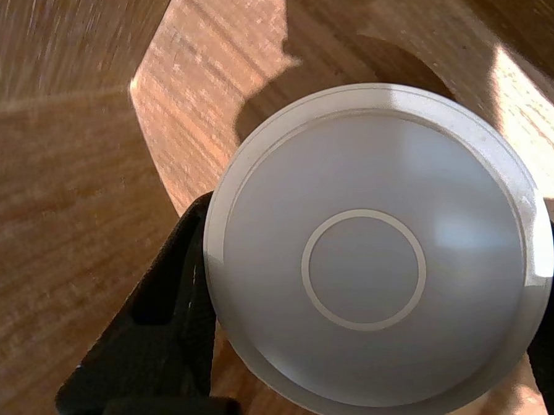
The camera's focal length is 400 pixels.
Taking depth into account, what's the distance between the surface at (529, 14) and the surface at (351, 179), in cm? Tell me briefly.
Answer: Best guess: 9.1 cm.
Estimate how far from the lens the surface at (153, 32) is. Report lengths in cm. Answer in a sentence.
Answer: Its depth is about 16.7 cm.
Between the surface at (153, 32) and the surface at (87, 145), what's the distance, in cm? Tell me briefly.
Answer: Around 5.3 cm, point to point.
